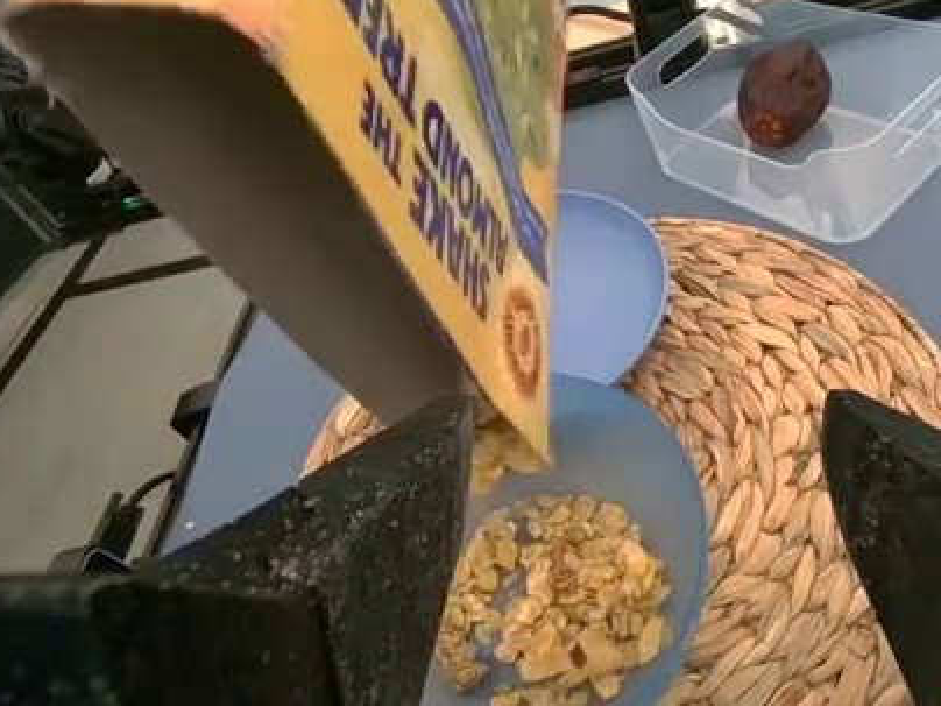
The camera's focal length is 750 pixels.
The small dark-red fruit width?
A) 3.5 centimeters
B) 2.5 centimeters
C) 4.9 centimeters
D) 6.9 centimeters
-> D
Depth reading at the small dark-red fruit?
A) 51.0 centimeters
B) 22.8 centimeters
C) 15.3 centimeters
D) 34.1 centimeters
-> A
